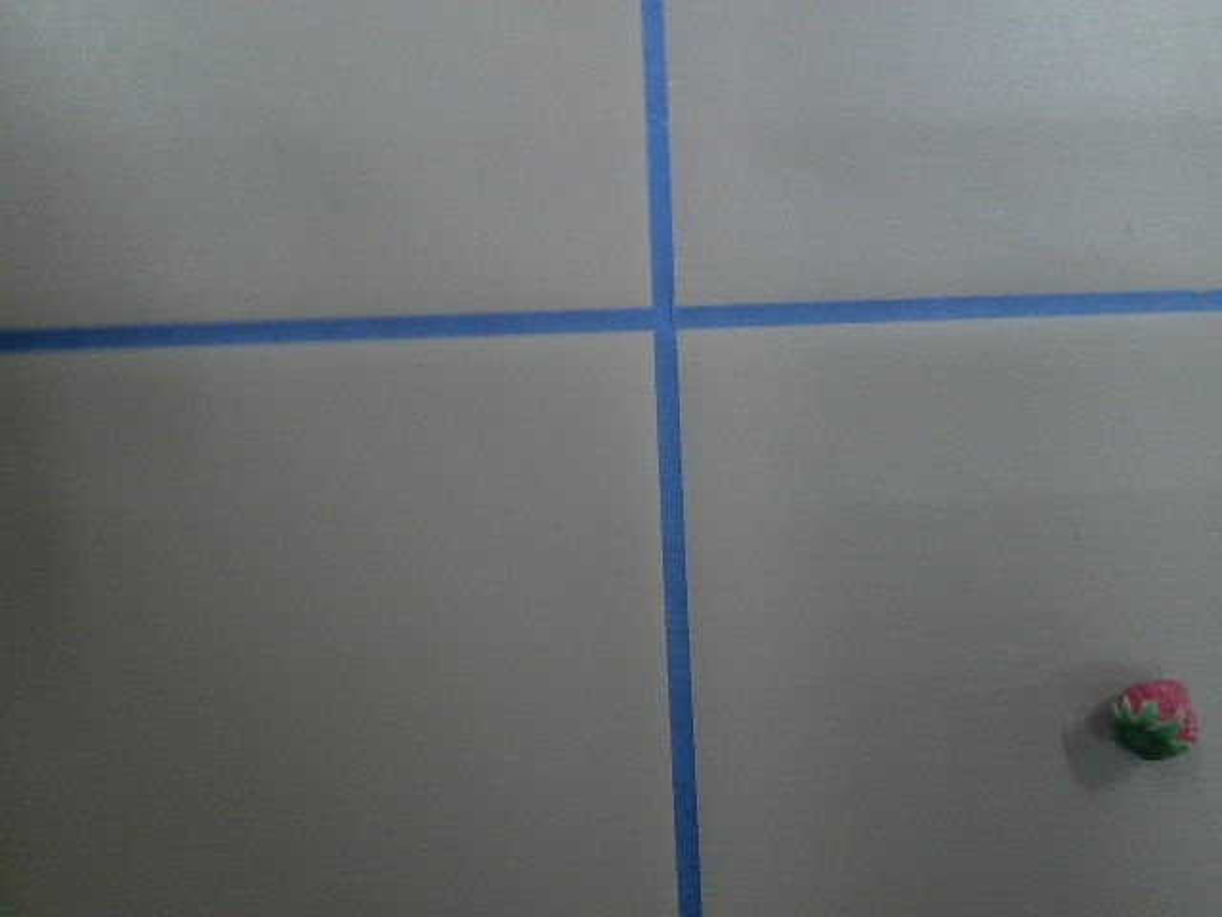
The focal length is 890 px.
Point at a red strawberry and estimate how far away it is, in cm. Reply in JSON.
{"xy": [1152, 715], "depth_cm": 35.2}
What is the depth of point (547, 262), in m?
0.377
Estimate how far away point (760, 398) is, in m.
0.378
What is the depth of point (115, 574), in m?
0.367
